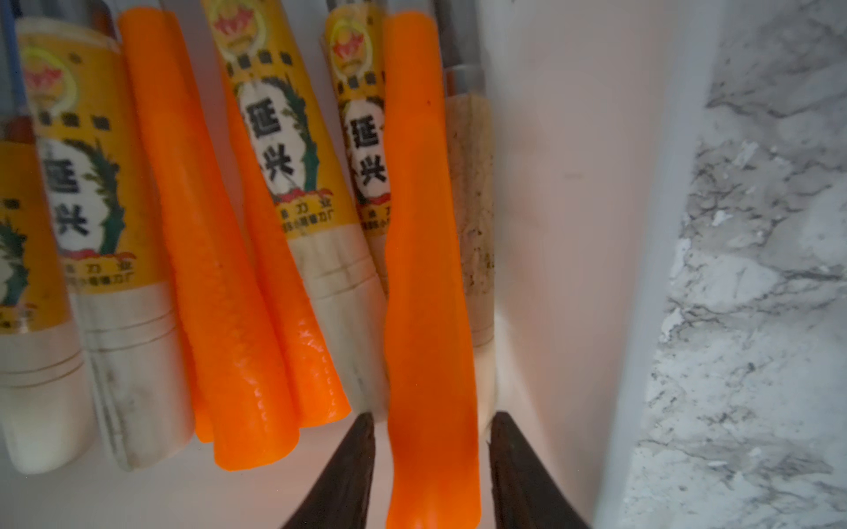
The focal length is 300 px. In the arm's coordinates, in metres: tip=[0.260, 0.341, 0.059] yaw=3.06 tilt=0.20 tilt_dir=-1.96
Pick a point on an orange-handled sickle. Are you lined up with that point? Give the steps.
Orange-handled sickle: pixel (426, 229)
Going straight down, the gripper lands at: (427, 431)
Error right in the picture ≈ 0.000 m
Error up in the picture ≈ 0.060 m
Picture right, in the arm's axes = (cos(yaw), sin(yaw)) = (cos(3.06), sin(3.06)) = (-0.997, 0.082)
Picture up, in the arm's axes = (-sin(yaw), cos(yaw)) = (-0.082, -0.997)
Move = error right · picture right + error up · picture up = 0.000 · (-0.997, 0.082) + 0.060 · (-0.082, -0.997) = (-0.005, -0.060) m
Target = tip + move = (0.260, 0.341) + (-0.005, -0.060) = (0.255, 0.281) m
Length of the move = √((-0.005)² + (-0.060)²) = 0.060 m
Lined up (within 0.02 m)? 0.060 ≥ 0.02, so no
